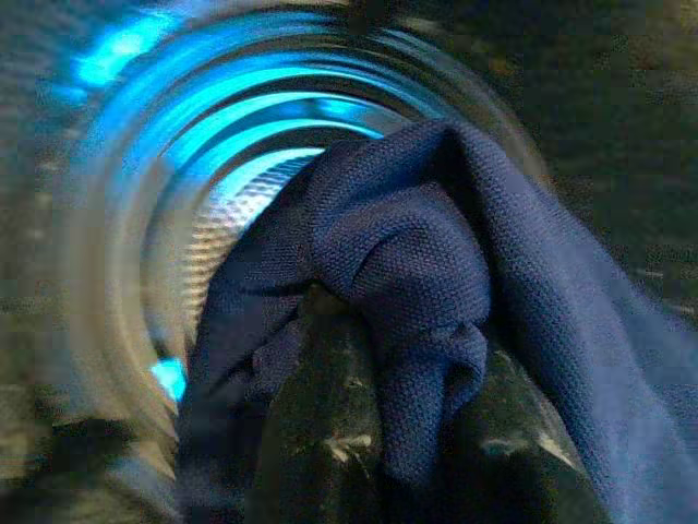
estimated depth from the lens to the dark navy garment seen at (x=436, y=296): 6.2 centimeters.
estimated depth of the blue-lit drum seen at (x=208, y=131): 48.1 centimeters.
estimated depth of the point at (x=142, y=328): 44.8 centimeters.
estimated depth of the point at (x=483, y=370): 6.1 centimeters.
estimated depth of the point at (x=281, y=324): 10.2 centimeters.
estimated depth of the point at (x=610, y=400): 8.1 centimeters.
